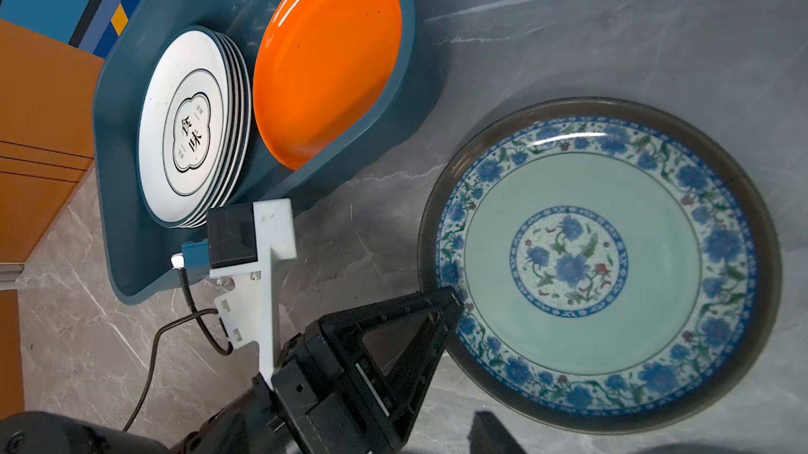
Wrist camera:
direction to move the orange plate at (327, 56) to reach the blue flower plate at (597, 231), left or right: right
The orange plate at (327, 56) is the target; the vertical direction the blue flower plate at (597, 231) needs to travel in the image is up.
toward the orange plate at (327, 56), the camera-relative depth direction for the blue flower plate at (597, 231): farther
